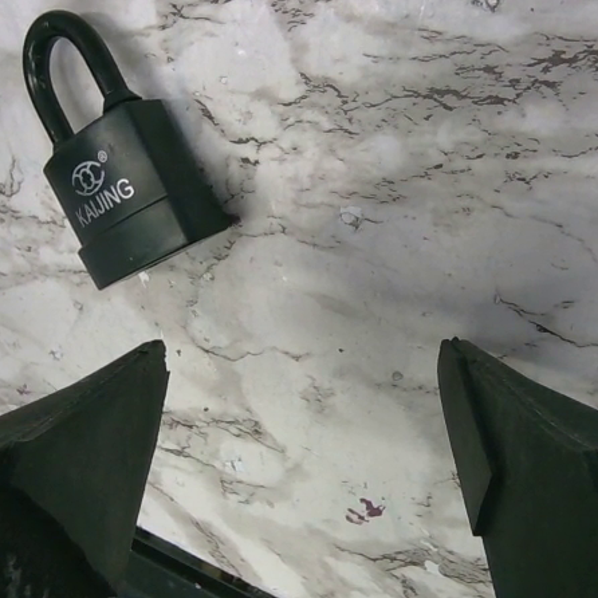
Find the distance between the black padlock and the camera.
16cm
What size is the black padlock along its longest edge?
9cm
